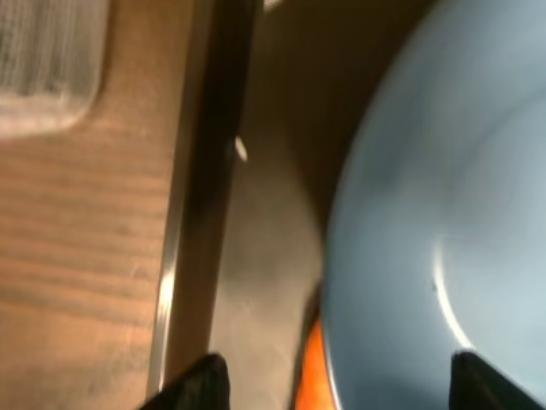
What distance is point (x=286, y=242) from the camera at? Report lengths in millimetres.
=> 149mm
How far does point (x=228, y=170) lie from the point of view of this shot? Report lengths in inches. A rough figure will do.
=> 6in
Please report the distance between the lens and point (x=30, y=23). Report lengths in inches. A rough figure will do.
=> 4in
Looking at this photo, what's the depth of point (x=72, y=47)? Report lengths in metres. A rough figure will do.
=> 0.12m
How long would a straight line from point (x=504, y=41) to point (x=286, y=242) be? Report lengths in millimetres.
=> 92mm
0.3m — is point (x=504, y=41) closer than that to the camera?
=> yes
